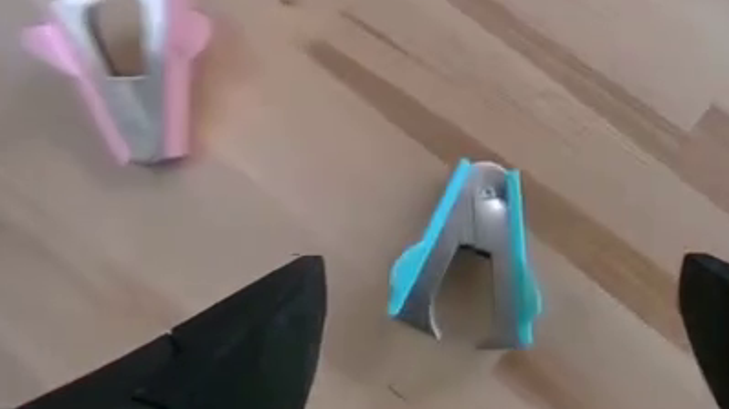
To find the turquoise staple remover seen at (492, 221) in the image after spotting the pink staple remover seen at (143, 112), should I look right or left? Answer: right
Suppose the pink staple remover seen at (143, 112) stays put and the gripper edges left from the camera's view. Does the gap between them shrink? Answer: yes
